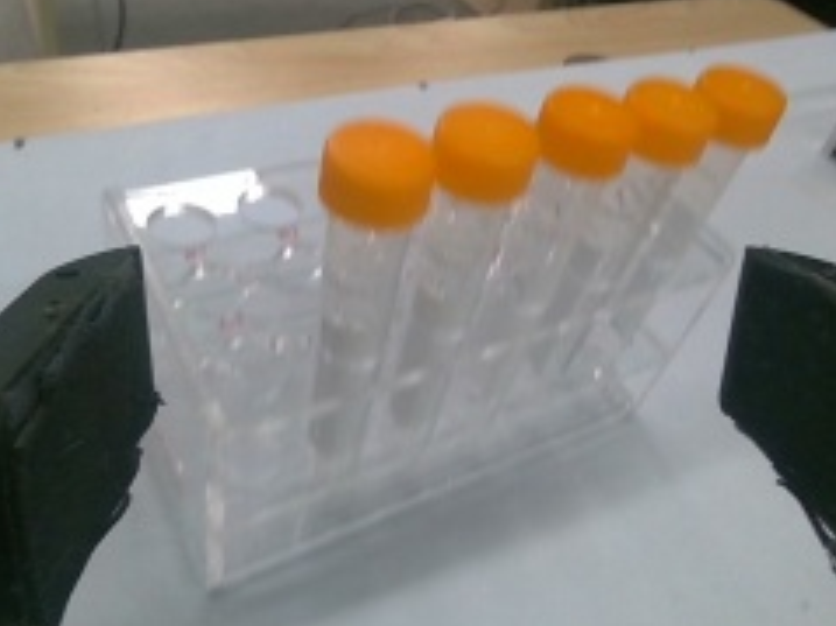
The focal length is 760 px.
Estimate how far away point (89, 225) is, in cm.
29.1
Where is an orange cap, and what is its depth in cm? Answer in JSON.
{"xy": [379, 155], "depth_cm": 13.6}
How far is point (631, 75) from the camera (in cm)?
44.5
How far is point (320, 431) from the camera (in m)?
0.187
